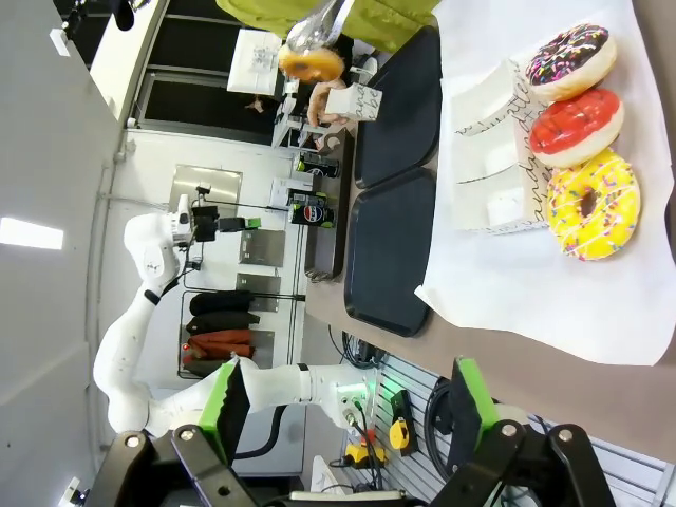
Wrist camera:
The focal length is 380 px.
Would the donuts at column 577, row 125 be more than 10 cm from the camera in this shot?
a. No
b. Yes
b
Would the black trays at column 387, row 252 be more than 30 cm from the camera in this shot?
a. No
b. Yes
b
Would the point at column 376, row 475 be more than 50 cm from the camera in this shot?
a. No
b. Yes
b
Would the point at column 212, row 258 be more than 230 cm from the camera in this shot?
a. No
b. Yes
b
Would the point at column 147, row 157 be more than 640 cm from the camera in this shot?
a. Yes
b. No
b
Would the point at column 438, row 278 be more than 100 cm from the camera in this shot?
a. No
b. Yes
a
